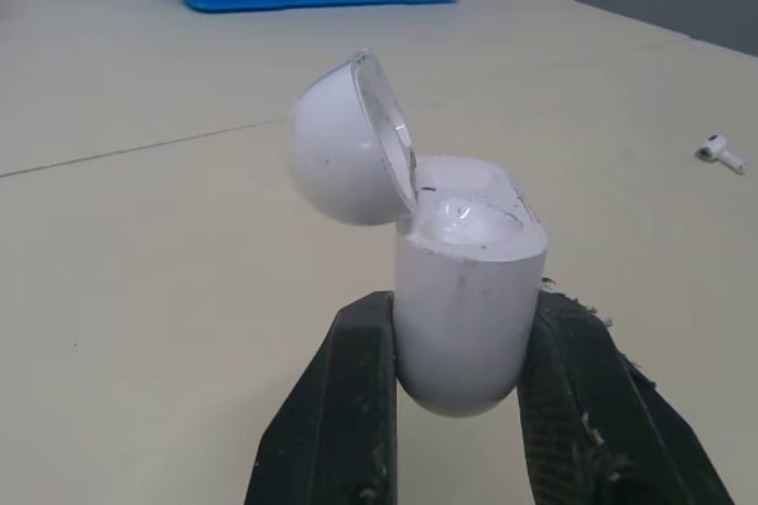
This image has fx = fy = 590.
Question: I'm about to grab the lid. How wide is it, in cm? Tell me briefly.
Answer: About 1.8 centimeters.

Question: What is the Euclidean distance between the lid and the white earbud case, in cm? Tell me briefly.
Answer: Estimated: 2.4 centimeters.

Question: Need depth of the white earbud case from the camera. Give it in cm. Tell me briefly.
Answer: Depth: 7.3 centimeters.

